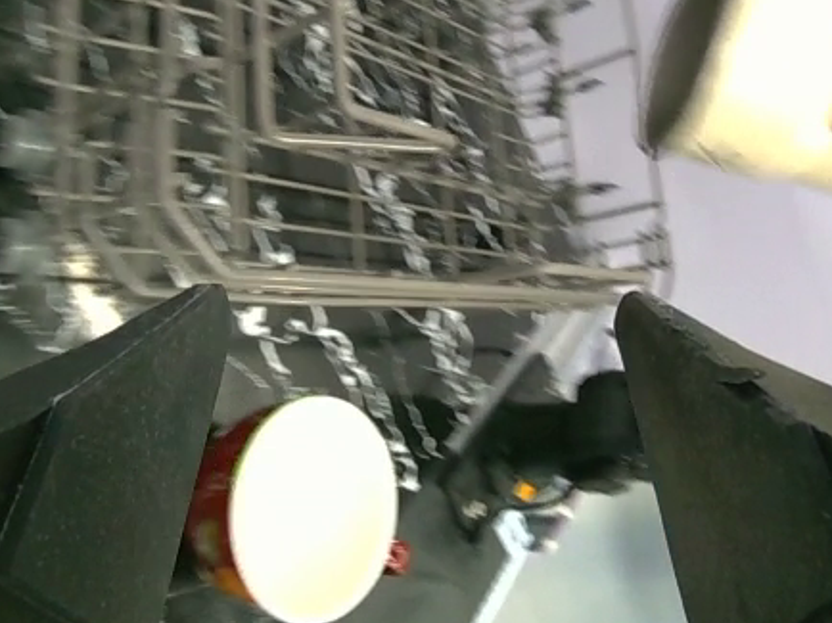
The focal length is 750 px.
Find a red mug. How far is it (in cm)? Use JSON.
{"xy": [296, 499], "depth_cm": 37.5}
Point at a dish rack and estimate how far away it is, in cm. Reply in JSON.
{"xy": [311, 102], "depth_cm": 56.7}
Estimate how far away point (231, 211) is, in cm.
47.8
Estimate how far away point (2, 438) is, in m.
0.074
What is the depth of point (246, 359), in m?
0.468
